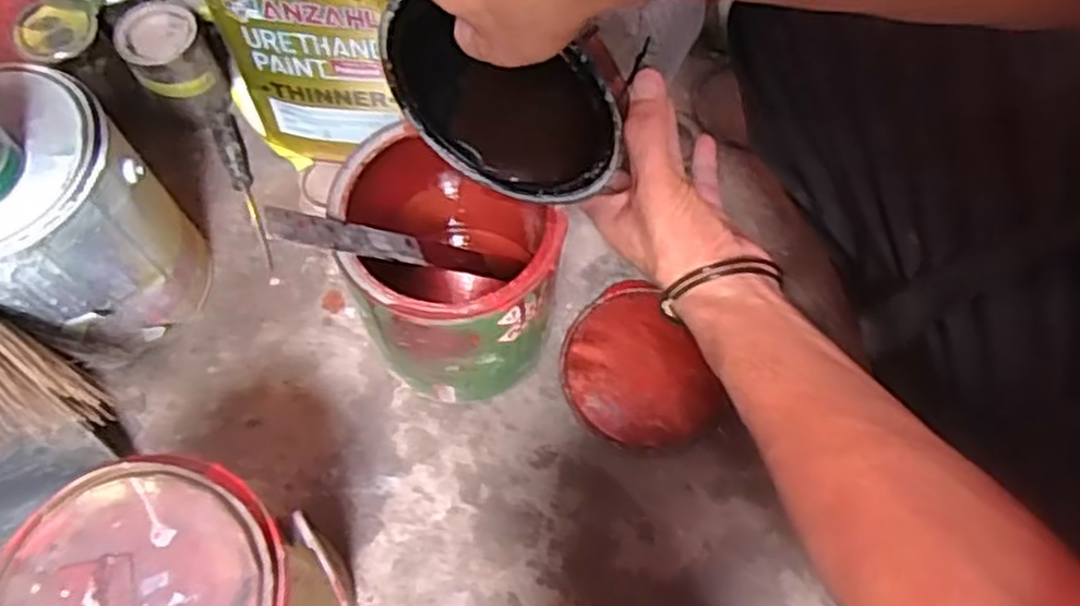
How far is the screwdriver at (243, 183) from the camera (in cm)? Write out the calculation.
Opposite edges: (209, 114), (273, 269)
Real size across the line of sight ≈ 16.6 cm
Size in pixels = sqrt((273 - 209)^2 + (269 - 114)^2) = 168 px
Focal length ≈ 810 px
Distance = focal length * real size / size in pixels = 810 * 16.6 / 168 = 80.0 cm
